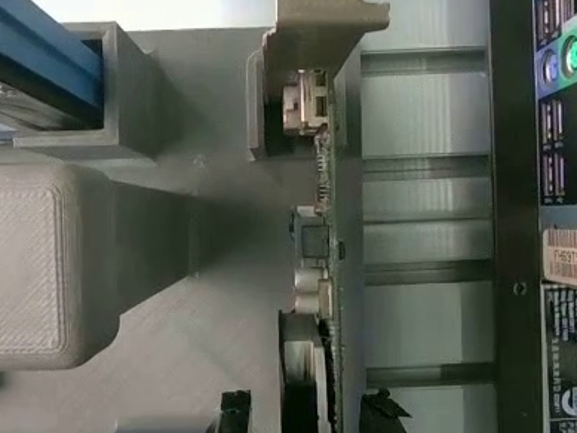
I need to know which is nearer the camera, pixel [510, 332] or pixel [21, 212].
Pixel [21, 212]
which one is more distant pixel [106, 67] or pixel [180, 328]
Pixel [180, 328]
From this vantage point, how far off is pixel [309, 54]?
~11.9 cm
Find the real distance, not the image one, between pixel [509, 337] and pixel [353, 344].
~5.6 cm
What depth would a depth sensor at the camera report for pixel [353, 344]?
~22.0 cm
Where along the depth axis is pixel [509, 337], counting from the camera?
~20.7 cm
